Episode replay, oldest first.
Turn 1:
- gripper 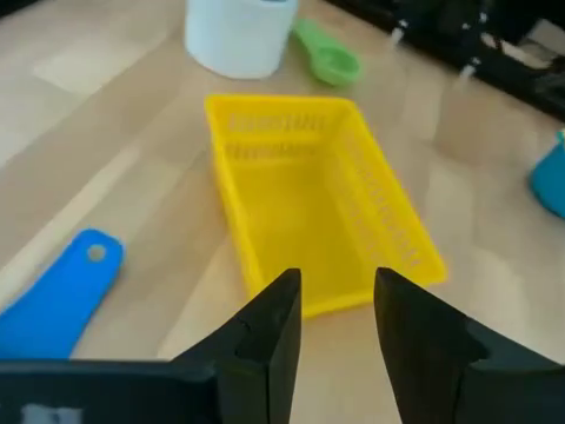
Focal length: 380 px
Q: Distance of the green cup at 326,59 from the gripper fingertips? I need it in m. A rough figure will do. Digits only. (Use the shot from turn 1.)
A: 0.34
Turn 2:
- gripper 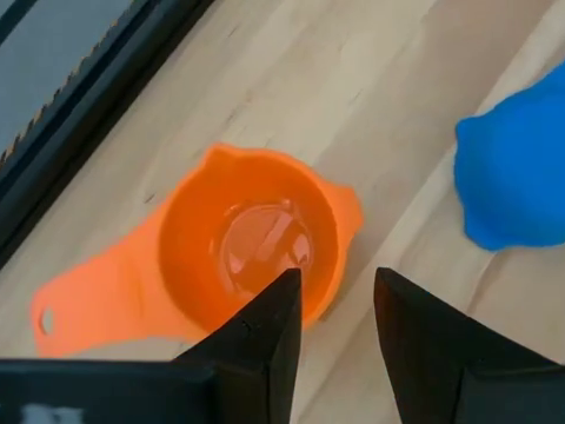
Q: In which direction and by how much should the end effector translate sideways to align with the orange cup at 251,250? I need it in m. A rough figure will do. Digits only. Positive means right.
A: -0.03
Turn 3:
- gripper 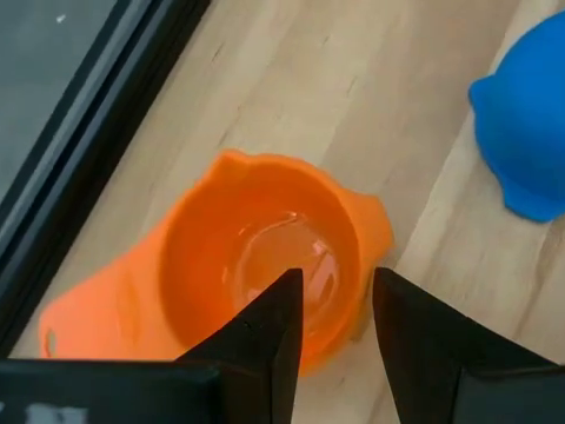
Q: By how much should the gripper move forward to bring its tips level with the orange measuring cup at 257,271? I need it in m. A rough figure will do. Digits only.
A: 0.04
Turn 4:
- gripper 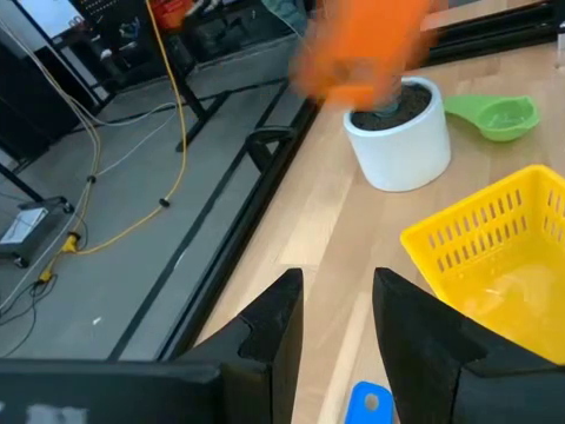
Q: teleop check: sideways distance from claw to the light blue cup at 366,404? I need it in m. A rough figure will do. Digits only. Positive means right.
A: 0.03
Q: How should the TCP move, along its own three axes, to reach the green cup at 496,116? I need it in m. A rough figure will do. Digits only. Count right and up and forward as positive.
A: [0.19, 0.02, 0.30]
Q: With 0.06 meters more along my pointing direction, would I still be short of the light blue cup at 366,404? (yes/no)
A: yes
